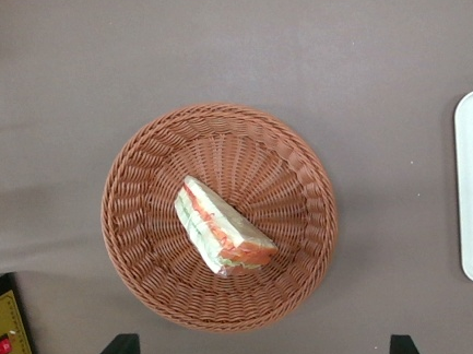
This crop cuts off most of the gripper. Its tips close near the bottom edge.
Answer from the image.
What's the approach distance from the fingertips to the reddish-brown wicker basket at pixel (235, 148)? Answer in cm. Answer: Approx. 40.5 cm.
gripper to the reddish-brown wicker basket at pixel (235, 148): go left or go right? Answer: Left, I think.
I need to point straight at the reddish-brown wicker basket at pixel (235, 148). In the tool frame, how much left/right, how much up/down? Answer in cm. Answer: Move 7.0 cm left and 6.1 cm up.
